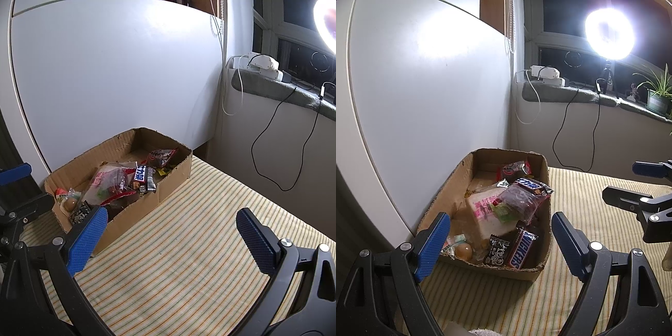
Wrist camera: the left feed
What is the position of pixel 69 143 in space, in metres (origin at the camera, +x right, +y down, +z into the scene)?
(-0.197, -0.047, 0.274)

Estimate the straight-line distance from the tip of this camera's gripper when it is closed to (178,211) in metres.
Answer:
0.144

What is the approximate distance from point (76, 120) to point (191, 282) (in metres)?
0.335

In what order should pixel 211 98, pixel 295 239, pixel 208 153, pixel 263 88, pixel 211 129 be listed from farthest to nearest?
1. pixel 208 153
2. pixel 211 129
3. pixel 211 98
4. pixel 263 88
5. pixel 295 239

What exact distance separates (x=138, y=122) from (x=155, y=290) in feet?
1.141

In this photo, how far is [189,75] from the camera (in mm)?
406

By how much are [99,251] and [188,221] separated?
15.0 cm

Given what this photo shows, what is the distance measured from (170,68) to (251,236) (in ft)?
1.314

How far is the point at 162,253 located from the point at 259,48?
4.213ft

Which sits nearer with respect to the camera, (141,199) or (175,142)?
(141,199)

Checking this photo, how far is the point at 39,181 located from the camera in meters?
0.245

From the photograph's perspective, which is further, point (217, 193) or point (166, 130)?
point (166, 130)

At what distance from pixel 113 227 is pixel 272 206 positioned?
11.09 inches

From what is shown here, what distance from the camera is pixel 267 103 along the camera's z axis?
1.370ft

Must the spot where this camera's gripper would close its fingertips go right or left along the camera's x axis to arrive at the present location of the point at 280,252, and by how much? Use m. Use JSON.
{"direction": "right", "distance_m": 0.054}

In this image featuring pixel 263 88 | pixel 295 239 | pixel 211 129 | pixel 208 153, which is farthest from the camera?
pixel 208 153

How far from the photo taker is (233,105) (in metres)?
0.521

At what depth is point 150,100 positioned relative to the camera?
0.363 m

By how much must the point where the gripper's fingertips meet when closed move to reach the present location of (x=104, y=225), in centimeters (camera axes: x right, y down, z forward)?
(-4.8, 0.8, -2.8)

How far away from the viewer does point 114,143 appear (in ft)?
1.130

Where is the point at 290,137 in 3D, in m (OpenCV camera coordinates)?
(0.402, -0.097, 0.405)

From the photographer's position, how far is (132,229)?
0.241 metres

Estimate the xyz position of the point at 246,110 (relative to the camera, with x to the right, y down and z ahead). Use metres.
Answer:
(0.278, -0.203, 0.488)

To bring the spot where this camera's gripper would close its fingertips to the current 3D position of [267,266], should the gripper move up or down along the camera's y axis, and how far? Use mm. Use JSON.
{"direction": "down", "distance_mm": 20}

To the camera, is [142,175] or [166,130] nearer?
[142,175]

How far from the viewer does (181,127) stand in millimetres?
501

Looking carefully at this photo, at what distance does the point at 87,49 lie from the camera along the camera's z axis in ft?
0.646
